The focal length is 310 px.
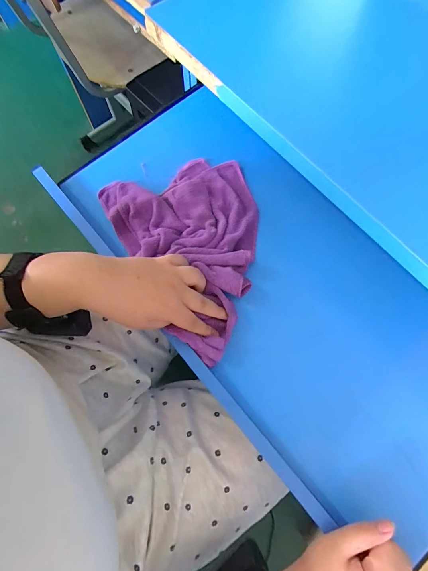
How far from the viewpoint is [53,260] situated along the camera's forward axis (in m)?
0.320

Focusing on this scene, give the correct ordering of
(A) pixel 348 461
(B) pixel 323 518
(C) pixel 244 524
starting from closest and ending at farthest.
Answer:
(B) pixel 323 518 < (A) pixel 348 461 < (C) pixel 244 524

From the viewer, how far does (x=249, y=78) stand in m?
0.622

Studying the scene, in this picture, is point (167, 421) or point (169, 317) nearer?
point (169, 317)

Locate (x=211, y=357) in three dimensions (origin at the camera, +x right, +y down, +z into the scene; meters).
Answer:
(-0.003, 0.083, 0.358)

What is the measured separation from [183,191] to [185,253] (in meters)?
0.097

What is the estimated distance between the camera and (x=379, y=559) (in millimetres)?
268

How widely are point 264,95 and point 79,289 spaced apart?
1.918 feet

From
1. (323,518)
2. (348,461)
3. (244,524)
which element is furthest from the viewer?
(244,524)

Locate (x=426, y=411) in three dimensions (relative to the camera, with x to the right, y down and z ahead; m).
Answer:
(0.244, 0.144, 0.358)

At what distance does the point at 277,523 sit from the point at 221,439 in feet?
1.521

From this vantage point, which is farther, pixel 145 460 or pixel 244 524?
pixel 244 524

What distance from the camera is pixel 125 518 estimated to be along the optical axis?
1.034 ft

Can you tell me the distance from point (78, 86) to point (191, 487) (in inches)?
52.05

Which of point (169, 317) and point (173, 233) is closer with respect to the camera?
point (169, 317)

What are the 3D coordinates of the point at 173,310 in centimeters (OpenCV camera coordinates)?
(-4.2, 2.6, 32.2)

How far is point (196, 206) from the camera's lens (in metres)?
0.423

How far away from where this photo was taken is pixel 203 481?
362mm

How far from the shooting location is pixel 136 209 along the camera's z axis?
0.420 m

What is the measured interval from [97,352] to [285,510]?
1.929ft

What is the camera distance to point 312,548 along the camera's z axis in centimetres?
30.1

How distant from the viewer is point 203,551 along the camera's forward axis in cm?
37.1
